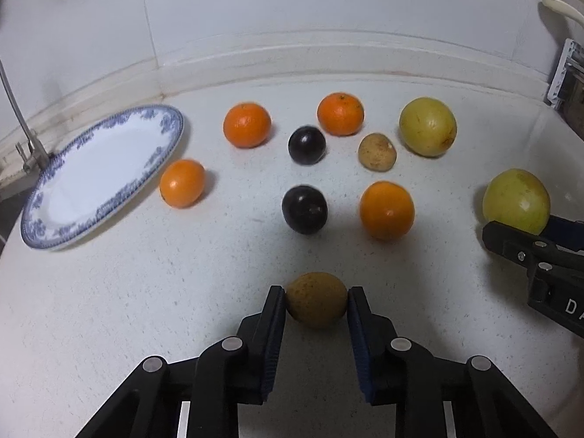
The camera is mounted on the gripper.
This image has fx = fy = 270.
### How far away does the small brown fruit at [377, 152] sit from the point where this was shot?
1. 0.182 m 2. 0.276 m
1

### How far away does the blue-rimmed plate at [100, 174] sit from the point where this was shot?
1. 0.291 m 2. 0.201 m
2

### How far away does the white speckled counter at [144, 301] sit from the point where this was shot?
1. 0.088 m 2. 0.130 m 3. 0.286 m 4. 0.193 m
2

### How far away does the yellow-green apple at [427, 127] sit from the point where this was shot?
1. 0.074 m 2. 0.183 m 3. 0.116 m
2

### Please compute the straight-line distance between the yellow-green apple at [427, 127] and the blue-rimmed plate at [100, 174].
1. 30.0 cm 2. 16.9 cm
1

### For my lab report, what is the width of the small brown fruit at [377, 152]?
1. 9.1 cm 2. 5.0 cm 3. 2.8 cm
3

